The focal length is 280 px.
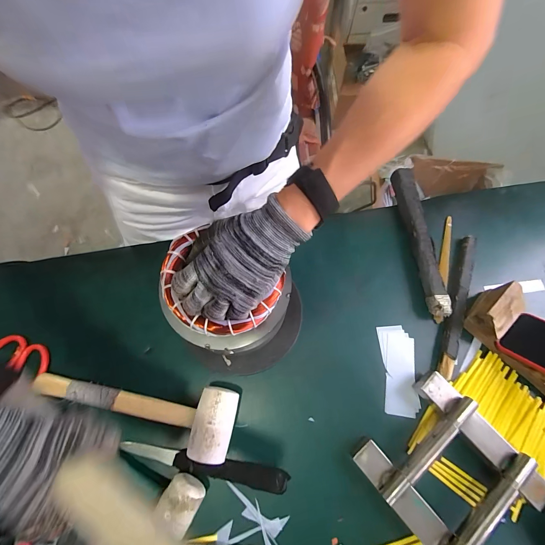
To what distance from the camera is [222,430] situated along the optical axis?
37.5cm

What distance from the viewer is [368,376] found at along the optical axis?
17.60 inches

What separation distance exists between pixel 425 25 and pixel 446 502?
703mm

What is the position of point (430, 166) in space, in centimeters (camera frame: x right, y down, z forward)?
(55.5, -37.2, 98.7)

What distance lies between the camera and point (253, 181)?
0.440 metres

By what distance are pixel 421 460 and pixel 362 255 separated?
315mm

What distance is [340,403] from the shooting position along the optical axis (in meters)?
0.430

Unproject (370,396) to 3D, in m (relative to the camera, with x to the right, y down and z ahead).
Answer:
(0.151, 0.192, 0.434)

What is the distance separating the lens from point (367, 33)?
1.268 m

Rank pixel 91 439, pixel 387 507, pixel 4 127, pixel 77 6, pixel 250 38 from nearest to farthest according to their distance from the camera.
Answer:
pixel 77 6, pixel 250 38, pixel 91 439, pixel 387 507, pixel 4 127

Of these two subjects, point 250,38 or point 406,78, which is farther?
point 406,78

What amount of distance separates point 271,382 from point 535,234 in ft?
1.864

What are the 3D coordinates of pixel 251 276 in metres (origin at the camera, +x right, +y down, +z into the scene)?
(-0.021, 0.004, 0.275)

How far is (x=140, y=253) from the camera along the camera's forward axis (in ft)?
1.675

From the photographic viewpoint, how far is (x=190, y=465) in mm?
384

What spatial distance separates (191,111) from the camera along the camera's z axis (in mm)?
284

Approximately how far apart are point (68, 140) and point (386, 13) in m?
1.632

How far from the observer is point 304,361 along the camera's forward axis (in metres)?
0.459

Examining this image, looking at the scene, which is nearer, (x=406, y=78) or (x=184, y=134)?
(x=406, y=78)

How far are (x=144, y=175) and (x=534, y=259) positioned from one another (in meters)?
0.682

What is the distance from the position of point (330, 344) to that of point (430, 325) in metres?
0.174

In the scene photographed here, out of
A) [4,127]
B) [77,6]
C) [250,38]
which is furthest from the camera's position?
[4,127]
